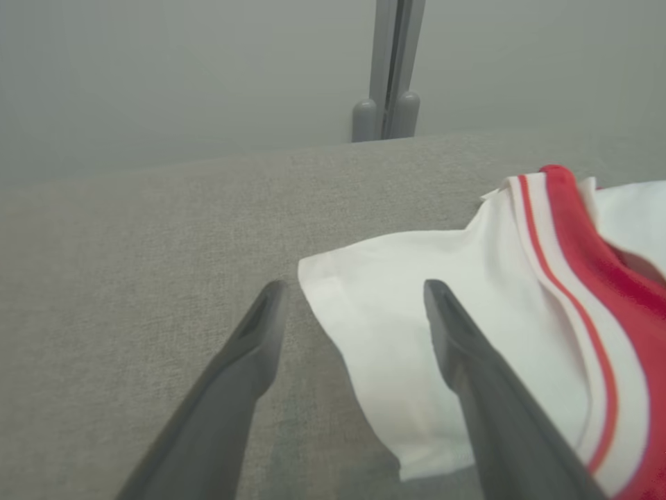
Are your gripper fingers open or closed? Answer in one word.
Open

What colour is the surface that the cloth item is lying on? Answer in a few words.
Grey

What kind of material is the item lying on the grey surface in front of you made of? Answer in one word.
Fabric

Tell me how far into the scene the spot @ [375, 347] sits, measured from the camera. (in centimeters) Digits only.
14.0

